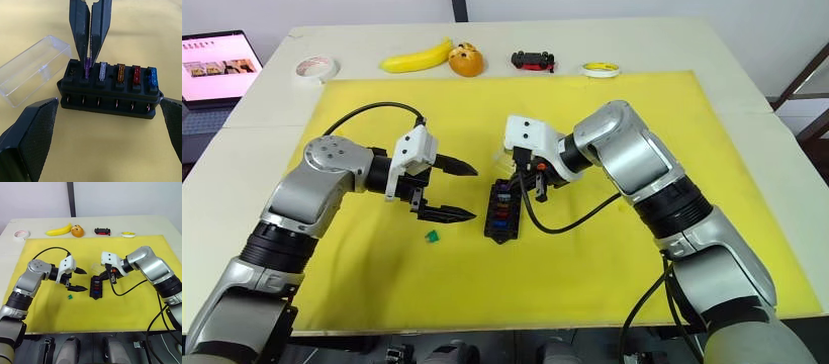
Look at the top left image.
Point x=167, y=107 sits four inches from the camera.
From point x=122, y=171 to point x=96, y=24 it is five inches.
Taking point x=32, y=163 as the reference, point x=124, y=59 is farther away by five inches.
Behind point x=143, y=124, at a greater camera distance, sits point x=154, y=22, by four inches.
